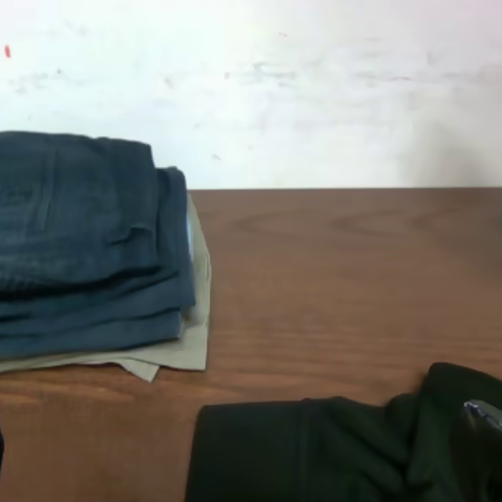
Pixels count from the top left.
Question: In this wrist-camera shot, is the black garment seen at (x=336, y=460) to the right or the left of the dark cloth seen at (x=5, y=253)?
Answer: right

Question: So if the arm pushes the gripper 300 mm forward, do the fingertips end up past the dark cloth seen at (x=5, y=253) or not? (yes/no)
Answer: yes

Question: Which vertical direction in the image is the black garment seen at (x=336, y=460) from the dark cloth seen at (x=5, y=253)? Answer up or down.
Answer: down

